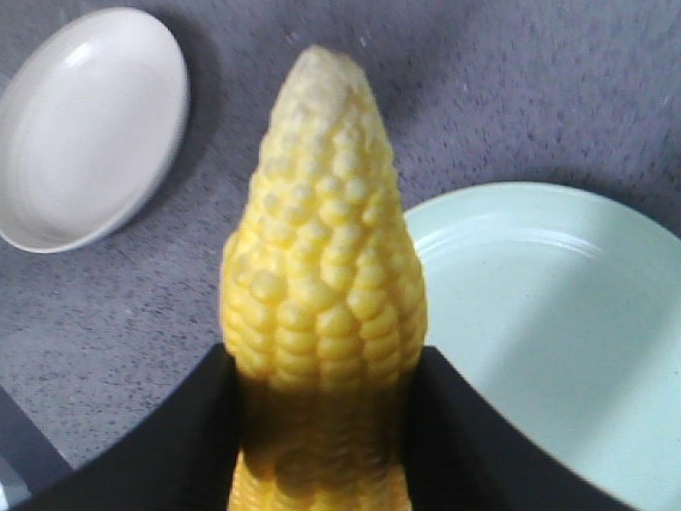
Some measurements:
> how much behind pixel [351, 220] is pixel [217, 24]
approximately 358 millimeters
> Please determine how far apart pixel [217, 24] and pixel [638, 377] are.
approximately 373 millimeters
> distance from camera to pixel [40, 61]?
approximately 490 millimeters
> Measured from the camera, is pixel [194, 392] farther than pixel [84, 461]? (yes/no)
no
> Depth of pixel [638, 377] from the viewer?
approximately 264 millimeters
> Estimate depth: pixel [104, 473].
approximately 72 millimeters
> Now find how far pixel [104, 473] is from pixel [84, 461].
approximately 358 millimeters
